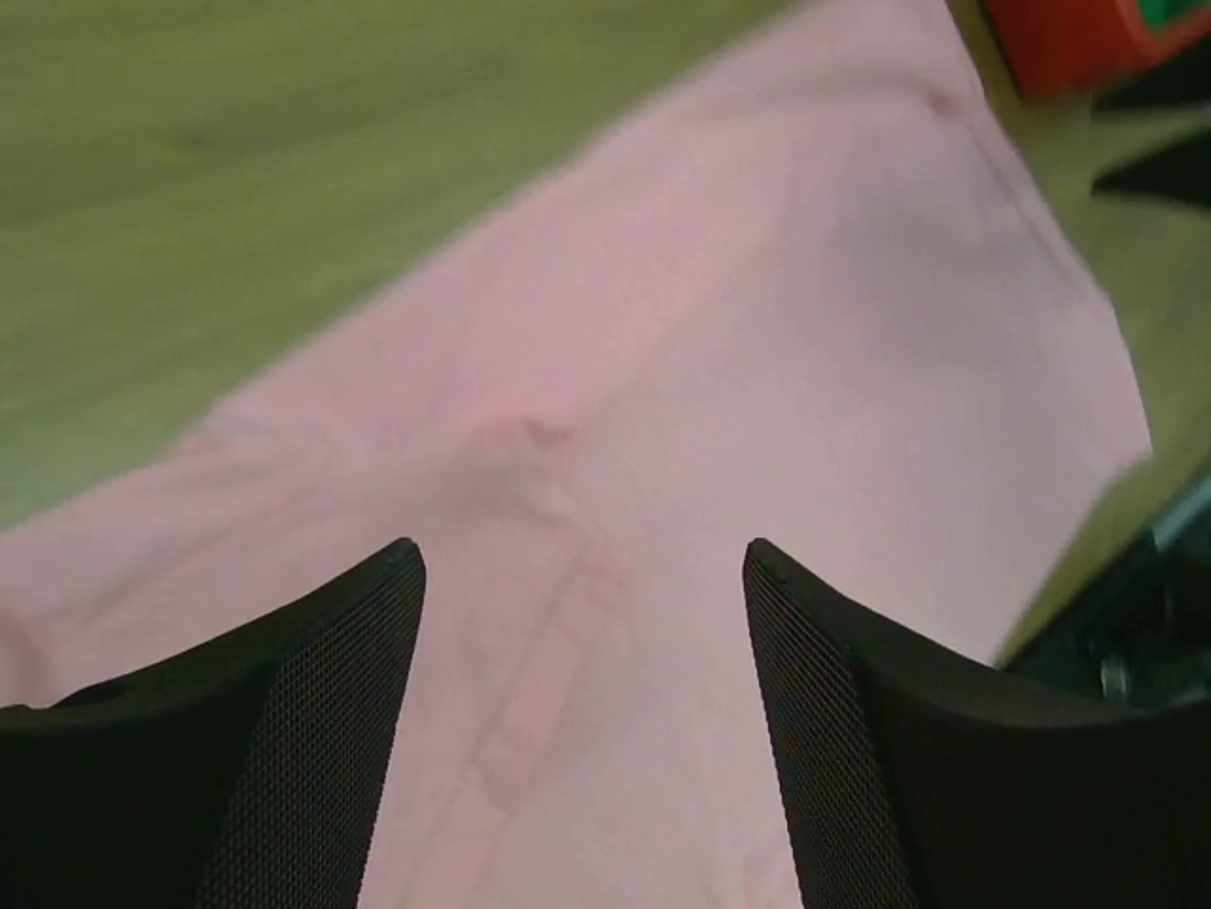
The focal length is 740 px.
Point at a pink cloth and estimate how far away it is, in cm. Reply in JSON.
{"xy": [797, 313], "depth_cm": 37.5}
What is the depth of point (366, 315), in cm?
28.4
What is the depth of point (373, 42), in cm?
29.6
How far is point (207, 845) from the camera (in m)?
0.072
